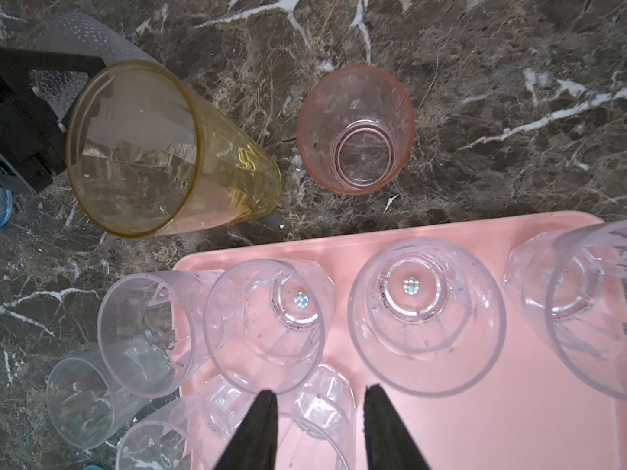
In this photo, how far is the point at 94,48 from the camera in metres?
0.221

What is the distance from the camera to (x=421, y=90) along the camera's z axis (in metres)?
0.243

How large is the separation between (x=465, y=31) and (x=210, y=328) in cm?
28.8

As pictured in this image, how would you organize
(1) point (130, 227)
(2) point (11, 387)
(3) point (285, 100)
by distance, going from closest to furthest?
(1) point (130, 227) → (3) point (285, 100) → (2) point (11, 387)

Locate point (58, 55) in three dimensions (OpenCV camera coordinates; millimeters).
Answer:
(-165, -109, 194)

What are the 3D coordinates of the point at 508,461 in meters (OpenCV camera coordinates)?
(0.159, 0.173, 0.231)

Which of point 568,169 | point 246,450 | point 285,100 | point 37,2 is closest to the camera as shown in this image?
point 246,450

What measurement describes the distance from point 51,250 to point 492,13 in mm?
506

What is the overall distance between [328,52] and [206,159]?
0.180 meters

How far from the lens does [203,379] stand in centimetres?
30.6

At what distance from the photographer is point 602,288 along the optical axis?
8.11 inches

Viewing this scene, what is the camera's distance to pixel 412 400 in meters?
0.250

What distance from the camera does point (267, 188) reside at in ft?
0.769

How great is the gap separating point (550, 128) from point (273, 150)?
0.227m

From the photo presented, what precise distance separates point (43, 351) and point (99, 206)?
33.5 cm

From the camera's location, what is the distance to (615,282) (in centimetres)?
20.0

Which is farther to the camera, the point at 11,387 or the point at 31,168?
the point at 11,387

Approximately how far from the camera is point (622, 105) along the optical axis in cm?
20.7

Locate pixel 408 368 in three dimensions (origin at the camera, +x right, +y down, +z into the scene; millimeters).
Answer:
(61, 80, 185)

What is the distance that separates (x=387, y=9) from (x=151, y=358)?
337 millimetres

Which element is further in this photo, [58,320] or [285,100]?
[58,320]

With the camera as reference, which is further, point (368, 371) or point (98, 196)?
point (368, 371)

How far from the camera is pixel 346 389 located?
0.261 metres
